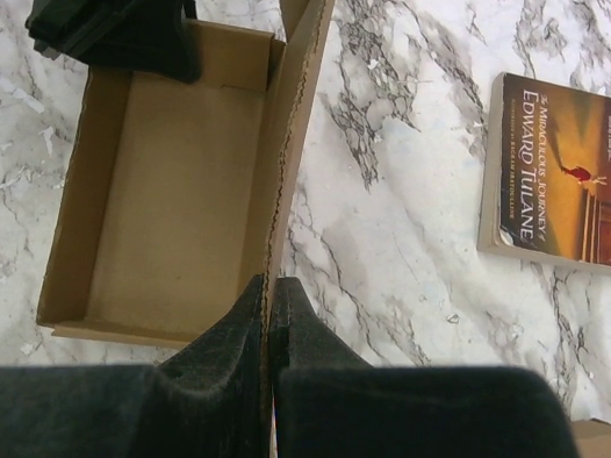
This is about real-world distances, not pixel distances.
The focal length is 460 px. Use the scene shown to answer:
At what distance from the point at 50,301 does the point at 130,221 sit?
0.069 meters

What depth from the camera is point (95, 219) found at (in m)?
0.271

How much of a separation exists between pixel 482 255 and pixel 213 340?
0.263 meters

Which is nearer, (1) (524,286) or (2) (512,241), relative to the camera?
(2) (512,241)

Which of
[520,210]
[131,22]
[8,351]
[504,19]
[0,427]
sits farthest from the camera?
[504,19]

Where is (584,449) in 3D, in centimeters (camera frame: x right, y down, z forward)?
(16.3, 12.9, 26.9)

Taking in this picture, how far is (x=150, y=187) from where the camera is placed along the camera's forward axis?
286 mm

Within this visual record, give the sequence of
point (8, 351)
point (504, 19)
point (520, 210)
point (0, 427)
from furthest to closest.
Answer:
1. point (504, 19)
2. point (520, 210)
3. point (8, 351)
4. point (0, 427)

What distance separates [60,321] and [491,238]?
10.29 inches

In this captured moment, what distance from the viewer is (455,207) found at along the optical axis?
1.040ft

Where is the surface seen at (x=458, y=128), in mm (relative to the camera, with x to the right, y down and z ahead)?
(109, -72, 327)

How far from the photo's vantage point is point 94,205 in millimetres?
270

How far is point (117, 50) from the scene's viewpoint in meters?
0.241

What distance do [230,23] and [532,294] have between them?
280 mm

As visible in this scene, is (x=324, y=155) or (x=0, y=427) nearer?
(x=0, y=427)

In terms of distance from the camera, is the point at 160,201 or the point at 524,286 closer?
the point at 160,201

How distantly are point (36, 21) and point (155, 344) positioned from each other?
6.68 inches

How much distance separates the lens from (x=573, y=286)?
32.0cm

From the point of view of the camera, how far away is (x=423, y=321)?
0.301 metres

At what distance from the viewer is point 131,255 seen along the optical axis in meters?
0.278

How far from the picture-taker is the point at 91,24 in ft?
0.674

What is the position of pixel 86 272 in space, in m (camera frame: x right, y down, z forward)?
(-0.129, 0.026, 0.265)
